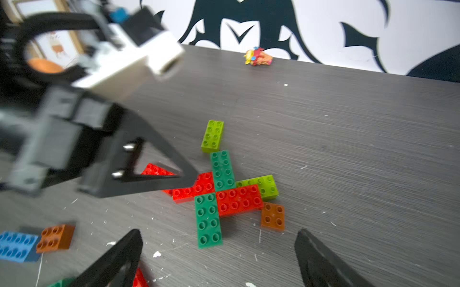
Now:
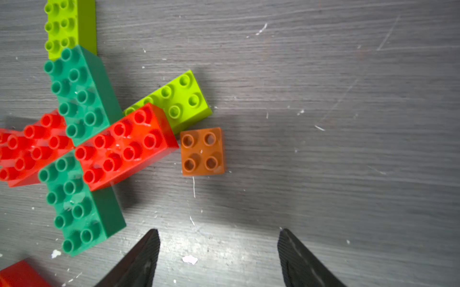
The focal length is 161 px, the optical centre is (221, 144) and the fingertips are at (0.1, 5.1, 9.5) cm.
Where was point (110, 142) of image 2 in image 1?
[236, 195]
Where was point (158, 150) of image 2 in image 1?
[260, 206]
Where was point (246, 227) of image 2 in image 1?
[290, 272]
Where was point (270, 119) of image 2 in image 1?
[306, 211]
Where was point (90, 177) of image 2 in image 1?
[223, 208]
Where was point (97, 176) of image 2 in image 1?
[227, 208]
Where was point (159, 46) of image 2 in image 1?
[252, 157]
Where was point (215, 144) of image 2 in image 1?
[282, 213]
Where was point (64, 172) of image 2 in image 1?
[210, 201]
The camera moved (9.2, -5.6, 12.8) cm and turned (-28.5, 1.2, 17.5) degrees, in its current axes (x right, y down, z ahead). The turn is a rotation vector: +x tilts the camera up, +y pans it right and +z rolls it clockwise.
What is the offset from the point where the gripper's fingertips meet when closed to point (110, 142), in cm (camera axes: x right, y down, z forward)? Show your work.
In image 1: (236, 195)
Lens distortion: small
Corrected for the turn = (236, 195) rotated by (28.5, -1.2, -17.5) degrees = (234, 108)
Shift in x = 234 - 110 = 124 px
Pixels from centre = 234 - 221 = 13 px
Depth = (focal length * move right - pixels from centre * move ahead) / shift = (161 * 9.2 - 13 * 12.8) / 124 = (1481.2 - 166.4) / 124 = 1314.8 / 124 = 10.6 cm
Right of the camera = (x - centre x) * depth / focal length = (110 - 221) * 10.6 / 161 = -7.3 cm
Down from the camera = (y - centre y) * depth / focal length = (142 - 144) * 10.6 / 161 = -0.1 cm
Offset = (right, down, depth) - fingertips = (-7.3, -0.1, 10.6) - (0.1, 5.1, 9.5) = (-7.4, -5.2, 1.1) cm
Between the fingers? no
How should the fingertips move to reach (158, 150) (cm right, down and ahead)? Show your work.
In image 1: (260, 206)
Lens distortion: small
Corrected for the turn = (260, 206) rotated by (28.5, -1.2, -17.5) degrees = (259, 111)
Shift in x = 259 - 158 = 101 px
Pixels from centre = 259 - 221 = 38 px
Depth = (focal length * move right - pixels from centre * move ahead) / shift = (161 * 9.2 - 38 * 12.8) / 101 = (1481.2 - 486.4) / 101 = 994.8 / 101 = 9.8 cm
Right of the camera = (x - centre x) * depth / focal length = (158 - 221) * 9.8 / 161 = -3.8 cm
Down from the camera = (y - centre y) * depth / focal length = (150 - 144) * 9.8 / 161 = 0.4 cm
Offset = (right, down, depth) - fingertips = (-3.8, 0.4, 9.8) - (0.1, 5.1, 9.5) = (-3.9, -4.7, 0.3) cm
Between the fingers? no
